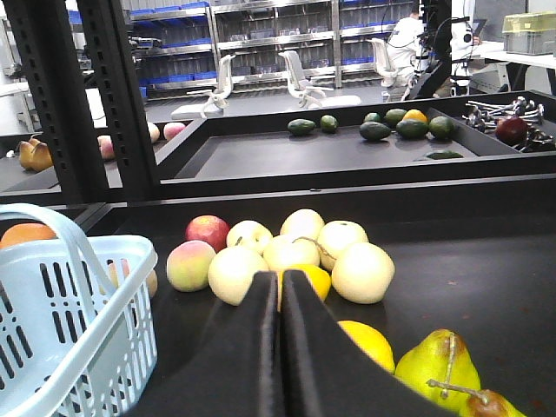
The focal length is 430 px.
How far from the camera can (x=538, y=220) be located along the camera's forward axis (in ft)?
2.49

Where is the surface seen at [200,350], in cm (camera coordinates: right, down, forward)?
(-9.4, 19.2, 53.4)

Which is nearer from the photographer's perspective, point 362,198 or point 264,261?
point 264,261

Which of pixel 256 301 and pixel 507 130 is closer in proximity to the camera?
pixel 256 301

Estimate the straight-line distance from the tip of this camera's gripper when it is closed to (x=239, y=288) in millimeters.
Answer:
464

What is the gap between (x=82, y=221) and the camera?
79.3 cm

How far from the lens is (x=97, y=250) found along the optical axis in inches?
19.54

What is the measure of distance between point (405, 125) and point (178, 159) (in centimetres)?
68.6

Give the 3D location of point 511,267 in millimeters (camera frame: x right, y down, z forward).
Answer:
(342, 104, 631)

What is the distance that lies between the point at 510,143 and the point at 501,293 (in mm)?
698

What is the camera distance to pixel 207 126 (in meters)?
1.57

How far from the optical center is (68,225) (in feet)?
1.11

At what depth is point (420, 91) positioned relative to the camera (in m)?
2.39

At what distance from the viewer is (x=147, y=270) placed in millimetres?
442

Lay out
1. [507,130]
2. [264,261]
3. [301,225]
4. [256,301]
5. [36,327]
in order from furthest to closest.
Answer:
1. [507,130]
2. [301,225]
3. [264,261]
4. [36,327]
5. [256,301]

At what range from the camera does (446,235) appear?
74.0 centimetres

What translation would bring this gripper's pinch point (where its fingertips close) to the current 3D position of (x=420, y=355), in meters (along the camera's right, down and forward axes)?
(0.131, 0.116, 0.275)

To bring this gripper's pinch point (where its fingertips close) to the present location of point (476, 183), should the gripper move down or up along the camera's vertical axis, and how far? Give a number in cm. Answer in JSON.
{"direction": "up", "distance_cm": 5.1}

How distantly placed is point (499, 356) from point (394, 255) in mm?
241

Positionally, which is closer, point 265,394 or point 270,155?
point 265,394

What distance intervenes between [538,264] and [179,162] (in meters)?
0.90

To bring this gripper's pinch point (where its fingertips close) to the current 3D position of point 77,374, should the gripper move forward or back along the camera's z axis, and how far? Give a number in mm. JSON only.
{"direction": "forward", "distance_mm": 192}

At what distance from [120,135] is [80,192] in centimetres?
16.3

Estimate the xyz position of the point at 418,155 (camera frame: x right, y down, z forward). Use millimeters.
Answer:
(385, -110, 1172)

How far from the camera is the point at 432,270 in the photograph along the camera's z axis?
2.105 ft

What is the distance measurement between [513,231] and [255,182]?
1.592 ft

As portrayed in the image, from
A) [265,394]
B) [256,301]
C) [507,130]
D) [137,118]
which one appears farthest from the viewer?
[507,130]
